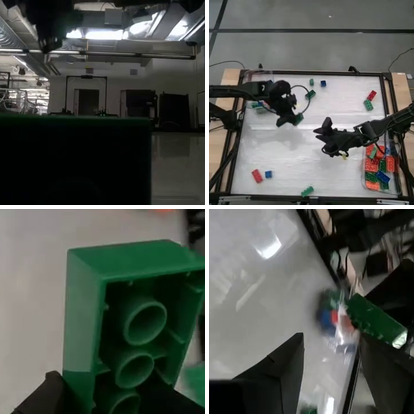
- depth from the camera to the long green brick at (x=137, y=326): 0.084 metres
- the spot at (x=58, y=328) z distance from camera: 0.341 metres
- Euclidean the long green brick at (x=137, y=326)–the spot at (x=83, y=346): 0.016 metres
